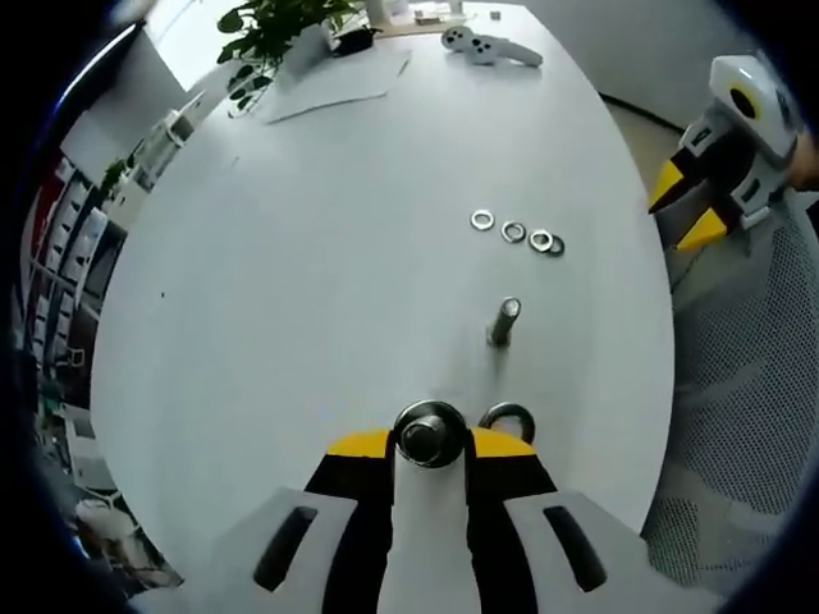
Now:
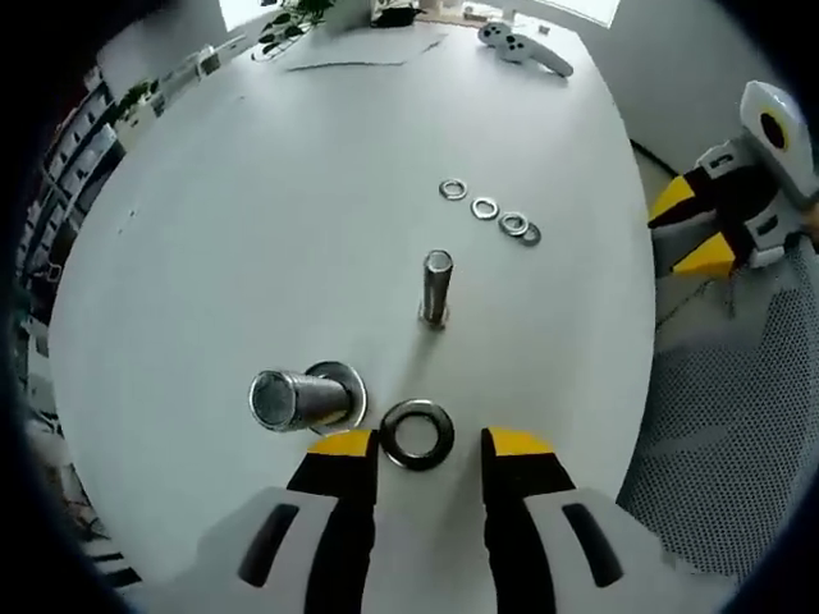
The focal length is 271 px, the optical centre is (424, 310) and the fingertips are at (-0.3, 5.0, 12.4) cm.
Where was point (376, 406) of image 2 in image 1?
[470, 418]
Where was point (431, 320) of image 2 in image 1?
[497, 342]
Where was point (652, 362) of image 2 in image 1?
[674, 336]
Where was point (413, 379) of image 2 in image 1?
[494, 390]
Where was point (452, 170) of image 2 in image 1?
[473, 200]
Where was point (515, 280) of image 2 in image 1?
[553, 293]
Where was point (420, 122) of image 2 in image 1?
[426, 155]
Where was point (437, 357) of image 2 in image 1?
[509, 370]
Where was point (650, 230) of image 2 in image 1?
[653, 215]
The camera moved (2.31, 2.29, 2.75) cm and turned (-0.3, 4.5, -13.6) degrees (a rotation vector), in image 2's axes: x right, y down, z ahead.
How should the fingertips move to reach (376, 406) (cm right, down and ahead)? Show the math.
Match in image 1: (470, 418)
Lens distortion: too large to triangulate
Estimated depth: about 13.0 cm
Right of the camera: about -2.4 cm
Down from the camera: about 4.8 cm
From the fingertips = (right, down, depth) - fingertips = (-2.4, 4.8, 13.0) - (-0.3, 5.0, 12.4) = (-2.1, -0.2, 0.6) cm
Between the fingers? maybe
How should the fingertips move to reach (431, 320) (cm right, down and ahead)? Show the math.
Match in image 1: (497, 342)
Lens distortion: small
With the camera's turn undone = (497, 342) rotated by (0.3, -4.5, 13.6) degrees = (466, 354)
Parallax in x = 466 - 431 = 35 px
Pixels from centre = 466 - 424 = 42 px
Depth = (focal length * move right - pixels from centre * move ahead) / parallax = (271 * 2.31 - 42 * 2.75) / 35 = (626.01 - 115.5) / 35 = 510.51 / 35 = 14.6 cm
Right of the camera = (x - centre x) * depth / focal length = (431 - 424) * 14.6 / 271 = 0.4 cm
Down from the camera = (y - centre y) * depth / focal length = (320 - 310) * 14.6 / 271 = 0.5 cm
From the fingertips = (right, down, depth) - fingertips = (0.4, 0.5, 14.6) - (-0.3, 5.0, 12.4) = (0.7, -4.5, 2.2) cm
Between the fingers? no
